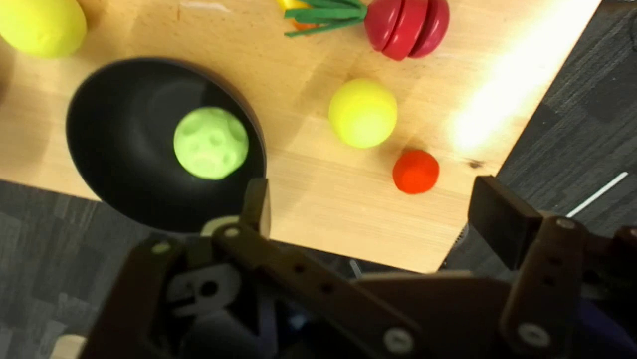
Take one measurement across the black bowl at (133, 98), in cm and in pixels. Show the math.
True span ≈ 15.4 cm
Opposite edges: (136, 220), (194, 69)
Span in the image = √((194 − 136)² + (220 − 69)²) = 162 px
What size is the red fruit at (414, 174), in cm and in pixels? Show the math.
True span ≈ 4.2 cm
Opposite edges: (407, 193), (424, 151)
Span in the image = √((424 − 407)² + (193 − 151)²) = 45 px
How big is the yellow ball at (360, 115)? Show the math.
True span ≈ 5.6 cm
Opposite edges: (339, 137), (387, 89)
Span in the image = √((387 − 339)² + (137 − 89)²) = 68 px
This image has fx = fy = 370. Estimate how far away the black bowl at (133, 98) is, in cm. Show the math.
Distance = focal length × true span ÷ span in the image = 370 × 15.4 ÷ 162 = 35.2 cm
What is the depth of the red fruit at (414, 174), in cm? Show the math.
Distance = focal length × true span ÷ span in the image = 370 × 4.2 ÷ 45 = 34.5 cm
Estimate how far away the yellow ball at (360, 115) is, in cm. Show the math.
Distance = focal length × true span ÷ span in the image = 370 × 5.6 ÷ 68 = 30.5 cm
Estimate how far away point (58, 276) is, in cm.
178.5
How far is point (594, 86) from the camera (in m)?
1.207
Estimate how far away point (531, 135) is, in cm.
131.1
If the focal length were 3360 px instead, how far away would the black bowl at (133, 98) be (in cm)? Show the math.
Distance = focal length × true span ÷ span in the image = 3360 × 15.4 ÷ 162 = 319.4 cm
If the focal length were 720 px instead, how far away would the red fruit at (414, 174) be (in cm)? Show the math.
Distance = focal length × true span ÷ span in the image = 720 × 4.2 ÷ 45 = 67.2 cm
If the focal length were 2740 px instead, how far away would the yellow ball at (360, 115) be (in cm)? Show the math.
Distance = focal length × true span ÷ span in the image = 2740 × 5.6 ÷ 68 = 225.6 cm
